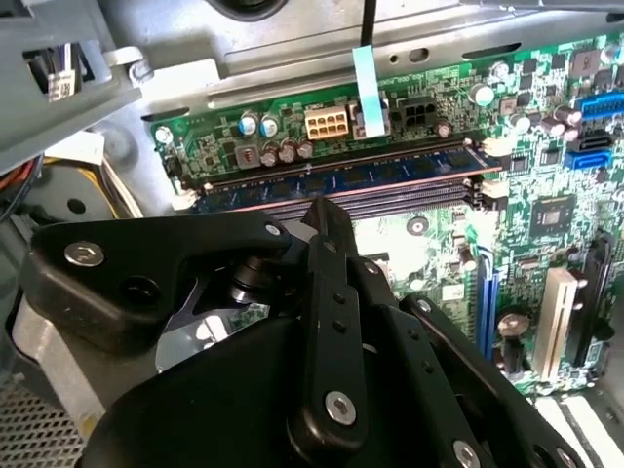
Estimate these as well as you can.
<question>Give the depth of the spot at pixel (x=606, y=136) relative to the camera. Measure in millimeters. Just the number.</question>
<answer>178</answer>
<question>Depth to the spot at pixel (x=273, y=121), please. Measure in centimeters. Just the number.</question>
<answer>17.6</answer>
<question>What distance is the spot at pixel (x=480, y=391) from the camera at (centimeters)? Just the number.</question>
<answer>9.3</answer>
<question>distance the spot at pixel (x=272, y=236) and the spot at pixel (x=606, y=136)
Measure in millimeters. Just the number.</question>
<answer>169</answer>
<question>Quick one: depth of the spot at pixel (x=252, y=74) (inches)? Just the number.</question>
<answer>7.2</answer>
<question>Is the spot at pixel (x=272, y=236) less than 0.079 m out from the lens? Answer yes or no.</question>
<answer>No</answer>
